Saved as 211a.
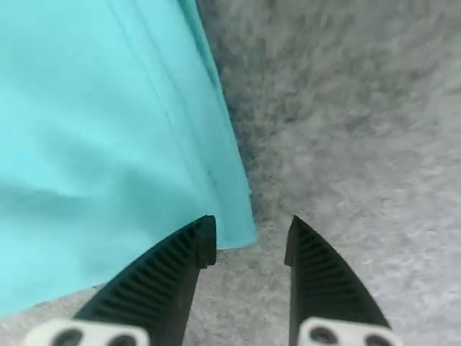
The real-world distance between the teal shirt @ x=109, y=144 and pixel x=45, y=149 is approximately 2.5 cm.
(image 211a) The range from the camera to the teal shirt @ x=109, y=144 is 12.5 cm.
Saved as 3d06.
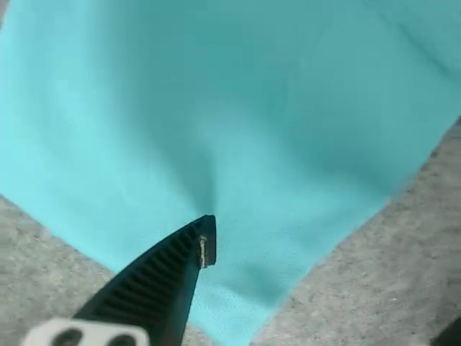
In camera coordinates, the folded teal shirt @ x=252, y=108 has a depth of 13.9 cm.
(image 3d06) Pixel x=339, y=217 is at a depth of 15.7 cm.
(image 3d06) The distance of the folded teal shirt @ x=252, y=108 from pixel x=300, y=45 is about 3.1 cm.
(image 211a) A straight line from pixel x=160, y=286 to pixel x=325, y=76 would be 9.0 cm long.
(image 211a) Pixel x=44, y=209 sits 14.0 cm from the camera.
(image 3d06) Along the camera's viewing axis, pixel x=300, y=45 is 12.9 cm out.
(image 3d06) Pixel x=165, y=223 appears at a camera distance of 16.6 cm.
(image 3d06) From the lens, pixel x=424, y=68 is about 12.8 cm away.
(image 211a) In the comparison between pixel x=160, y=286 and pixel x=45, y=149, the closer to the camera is pixel x=160, y=286.
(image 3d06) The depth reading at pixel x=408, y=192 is 15.2 cm.
